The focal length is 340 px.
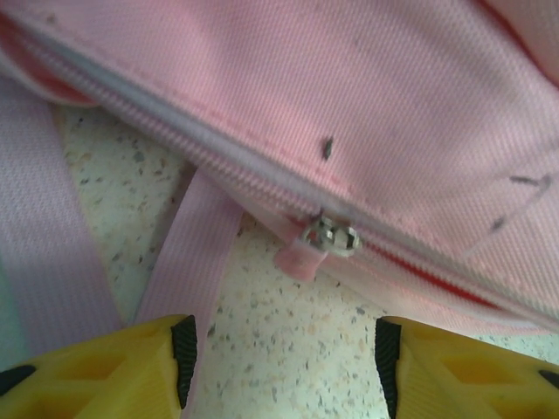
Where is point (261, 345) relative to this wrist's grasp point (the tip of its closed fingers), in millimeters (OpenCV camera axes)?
(-8, 19, 38)

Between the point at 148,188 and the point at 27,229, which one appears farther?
the point at 148,188

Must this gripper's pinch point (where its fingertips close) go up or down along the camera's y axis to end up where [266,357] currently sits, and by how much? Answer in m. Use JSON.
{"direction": "down", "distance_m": 0.023}

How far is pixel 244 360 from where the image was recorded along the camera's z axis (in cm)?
12.7

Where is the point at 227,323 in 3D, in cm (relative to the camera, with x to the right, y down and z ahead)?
(-2.0, 4.3, 12.9)

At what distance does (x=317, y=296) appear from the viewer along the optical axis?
5.91 inches

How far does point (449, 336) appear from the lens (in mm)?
76

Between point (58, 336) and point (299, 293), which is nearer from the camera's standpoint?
point (58, 336)

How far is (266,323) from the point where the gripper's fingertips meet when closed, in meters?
0.044

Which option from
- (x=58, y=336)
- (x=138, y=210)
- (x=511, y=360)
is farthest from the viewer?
(x=138, y=210)

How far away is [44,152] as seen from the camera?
121 millimetres

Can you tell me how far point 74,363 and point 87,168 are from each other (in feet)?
0.267

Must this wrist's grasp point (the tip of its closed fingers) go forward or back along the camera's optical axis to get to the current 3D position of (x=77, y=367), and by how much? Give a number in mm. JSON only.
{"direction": "back", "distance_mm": 26}

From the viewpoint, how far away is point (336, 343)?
0.146m

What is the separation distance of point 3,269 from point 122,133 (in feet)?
0.207

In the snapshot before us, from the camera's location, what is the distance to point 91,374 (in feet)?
0.232

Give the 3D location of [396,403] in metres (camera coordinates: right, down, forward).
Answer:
(0.027, 0.045, 0.078)

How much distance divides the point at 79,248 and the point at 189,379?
0.061 meters

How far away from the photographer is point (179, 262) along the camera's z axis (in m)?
0.129

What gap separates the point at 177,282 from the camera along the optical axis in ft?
0.413

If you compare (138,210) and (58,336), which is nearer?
(58,336)

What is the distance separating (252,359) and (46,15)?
119mm

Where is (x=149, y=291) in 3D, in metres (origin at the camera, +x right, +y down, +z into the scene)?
(-0.046, 0.030, 0.121)

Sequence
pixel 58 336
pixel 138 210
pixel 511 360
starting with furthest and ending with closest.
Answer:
pixel 138 210
pixel 58 336
pixel 511 360

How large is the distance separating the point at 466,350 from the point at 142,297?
0.328ft

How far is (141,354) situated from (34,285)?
2.46 inches

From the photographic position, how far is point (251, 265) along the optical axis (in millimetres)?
141
